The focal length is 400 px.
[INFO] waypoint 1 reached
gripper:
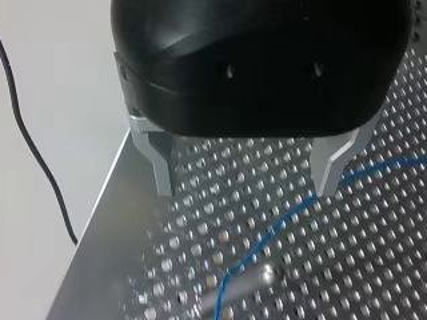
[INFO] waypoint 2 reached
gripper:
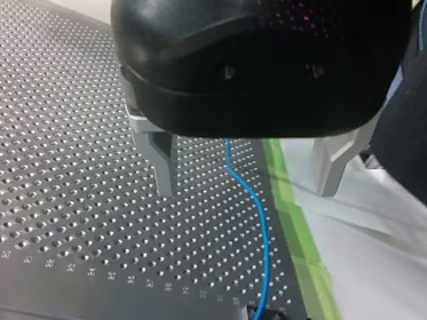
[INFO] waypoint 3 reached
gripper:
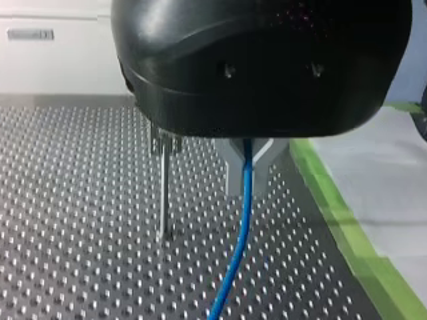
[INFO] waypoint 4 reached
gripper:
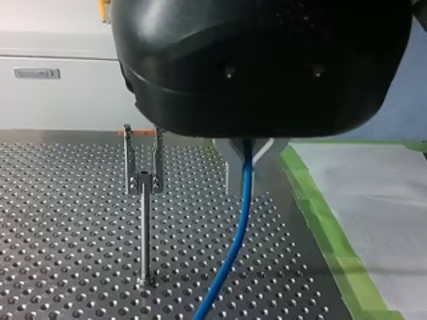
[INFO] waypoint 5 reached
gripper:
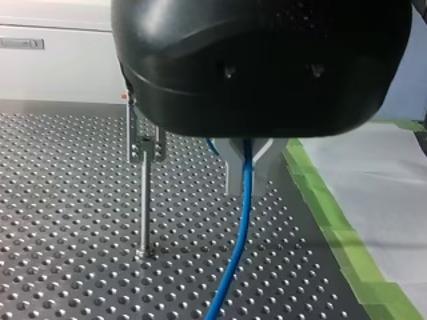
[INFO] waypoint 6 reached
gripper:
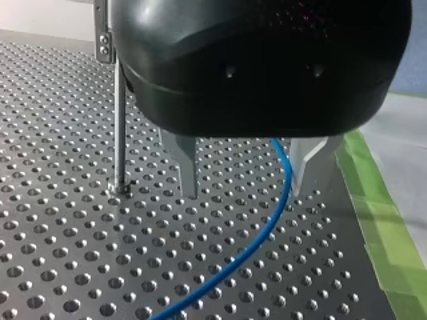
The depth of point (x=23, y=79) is 20 inches.
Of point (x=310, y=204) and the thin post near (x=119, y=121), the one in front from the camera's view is the thin post near (x=119, y=121).
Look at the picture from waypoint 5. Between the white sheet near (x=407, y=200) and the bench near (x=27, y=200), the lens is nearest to the bench.
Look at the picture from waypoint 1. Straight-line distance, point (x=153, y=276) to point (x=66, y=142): 6 inches.
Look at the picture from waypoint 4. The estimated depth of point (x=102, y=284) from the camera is 16 inches.
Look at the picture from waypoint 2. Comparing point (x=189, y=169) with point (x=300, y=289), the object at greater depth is point (x=189, y=169).
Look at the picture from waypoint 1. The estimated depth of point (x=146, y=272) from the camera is 13 inches.
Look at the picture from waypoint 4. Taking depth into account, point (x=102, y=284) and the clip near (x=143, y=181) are 5 inches apart.
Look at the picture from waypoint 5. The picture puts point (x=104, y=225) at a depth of 17 inches.
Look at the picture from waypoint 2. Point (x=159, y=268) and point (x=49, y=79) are 15 inches apart.
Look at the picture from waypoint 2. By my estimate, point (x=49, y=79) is 25 inches from the camera.
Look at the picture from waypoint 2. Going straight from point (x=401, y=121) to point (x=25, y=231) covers 34 inches.
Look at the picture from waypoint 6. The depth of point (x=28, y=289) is 9 inches.
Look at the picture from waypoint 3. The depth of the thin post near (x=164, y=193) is 17 inches.
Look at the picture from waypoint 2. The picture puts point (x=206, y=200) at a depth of 22 inches.
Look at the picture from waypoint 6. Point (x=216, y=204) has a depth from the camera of 13 inches.
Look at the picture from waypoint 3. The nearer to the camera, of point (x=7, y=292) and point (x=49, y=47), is point (x=7, y=292).
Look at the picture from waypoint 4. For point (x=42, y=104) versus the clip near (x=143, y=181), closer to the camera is the clip near (x=143, y=181).
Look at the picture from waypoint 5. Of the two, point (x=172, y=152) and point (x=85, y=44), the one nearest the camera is point (x=172, y=152).
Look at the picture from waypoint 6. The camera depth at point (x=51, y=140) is 15 inches.
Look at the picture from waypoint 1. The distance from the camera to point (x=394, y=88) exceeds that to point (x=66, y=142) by 5 inches.
